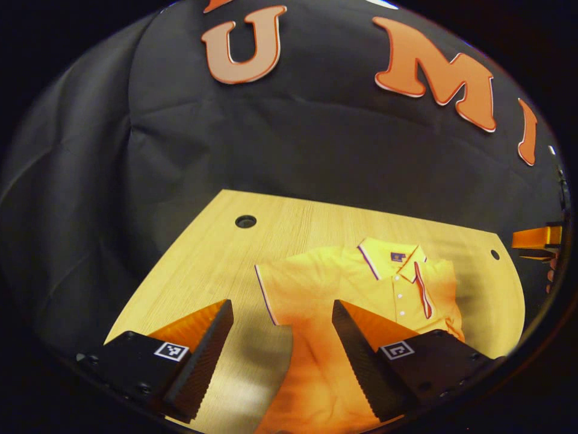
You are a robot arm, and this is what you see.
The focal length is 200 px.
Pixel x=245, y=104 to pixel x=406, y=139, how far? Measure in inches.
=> 17.0
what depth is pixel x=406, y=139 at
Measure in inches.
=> 15.6
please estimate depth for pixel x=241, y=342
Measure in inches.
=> 9.6
